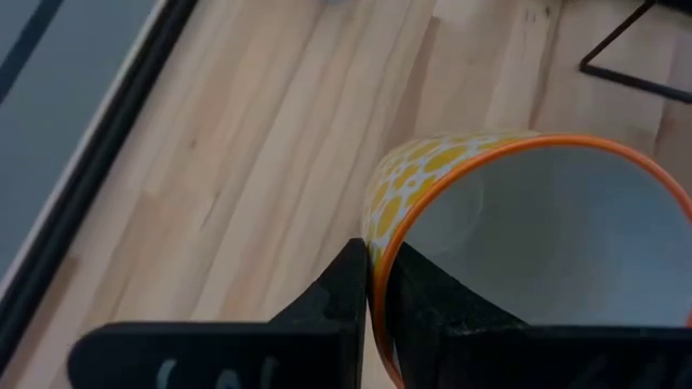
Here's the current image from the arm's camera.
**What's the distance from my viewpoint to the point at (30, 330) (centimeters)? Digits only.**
31.7

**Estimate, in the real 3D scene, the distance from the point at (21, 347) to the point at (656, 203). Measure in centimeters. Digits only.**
45.7

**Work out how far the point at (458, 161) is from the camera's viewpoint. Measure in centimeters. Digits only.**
8.4

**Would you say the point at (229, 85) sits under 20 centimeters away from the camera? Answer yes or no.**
no

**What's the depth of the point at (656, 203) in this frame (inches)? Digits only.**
3.6

